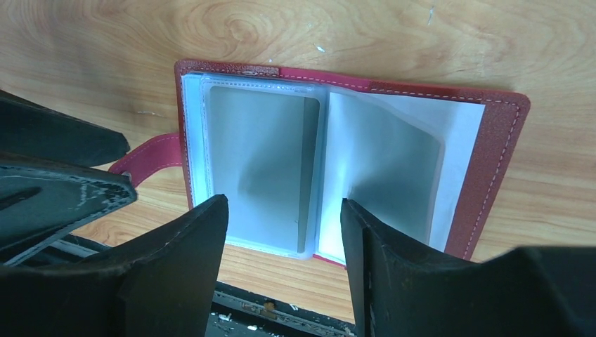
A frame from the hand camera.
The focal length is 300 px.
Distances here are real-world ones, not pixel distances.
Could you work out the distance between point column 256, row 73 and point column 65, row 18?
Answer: 123 millimetres.
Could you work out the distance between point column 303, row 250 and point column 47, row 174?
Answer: 121 millimetres.
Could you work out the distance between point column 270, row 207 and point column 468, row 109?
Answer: 101 millimetres.
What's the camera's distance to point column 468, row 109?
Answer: 117 millimetres.
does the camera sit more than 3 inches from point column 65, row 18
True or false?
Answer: True.
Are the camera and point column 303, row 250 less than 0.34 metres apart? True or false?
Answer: True.
